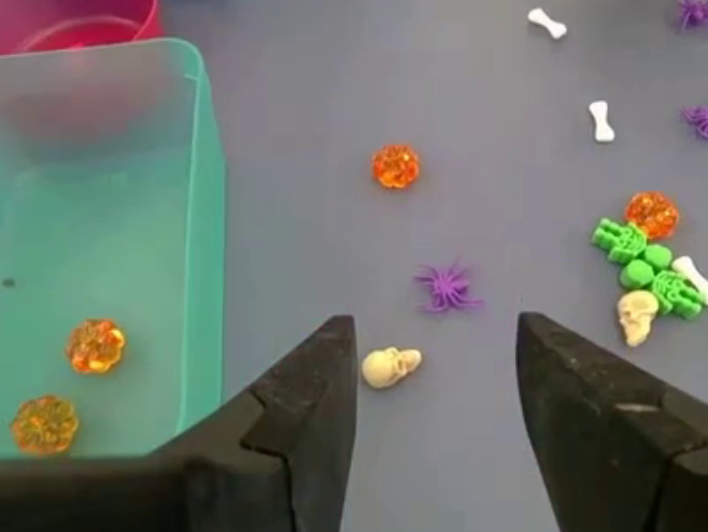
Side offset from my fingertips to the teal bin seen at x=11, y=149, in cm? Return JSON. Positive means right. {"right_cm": -19.9}
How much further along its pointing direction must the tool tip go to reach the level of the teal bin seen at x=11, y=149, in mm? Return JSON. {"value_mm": 195}
